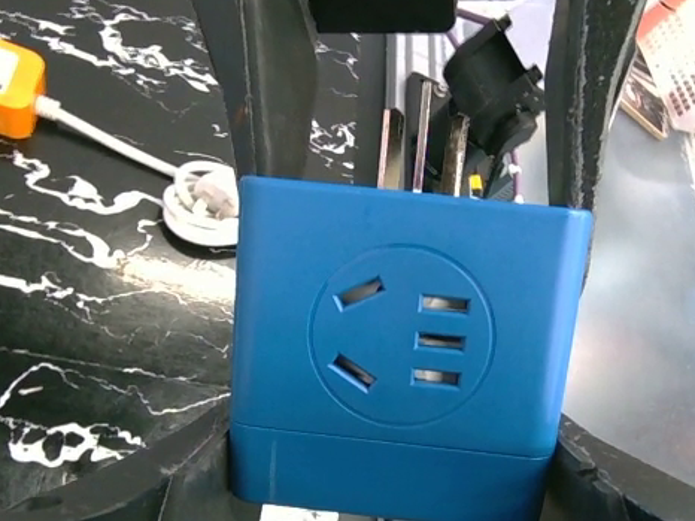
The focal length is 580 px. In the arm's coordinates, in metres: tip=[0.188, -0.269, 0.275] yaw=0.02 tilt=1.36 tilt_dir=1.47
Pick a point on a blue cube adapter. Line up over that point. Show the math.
Blue cube adapter: pixel (404, 320)
Where the gripper would land: (394, 404)
Error right in the image ≈ -0.025 m
Error up in the image ≈ -0.004 m
Image right, in the arm's axes = (cos(yaw), sin(yaw)) = (cos(0.02), sin(0.02)) = (1.000, 0.020)
Image up, in the arm's axes = (-sin(yaw), cos(yaw)) = (-0.020, 1.000)
Move = error right × image right + error up × image up = -0.025 × (1.000, 0.020) + (-0.004) × (-0.020, 1.000) = (-0.025, -0.005) m
Target = tip + move = (0.188, -0.269) + (-0.025, -0.005) = (0.163, -0.274) m
Length of the move = √((-0.025)² + (-0.005)²) = 0.025 m
Lined up before the move (within 0.02 m)? 0.025 ≥ 0.02, so no
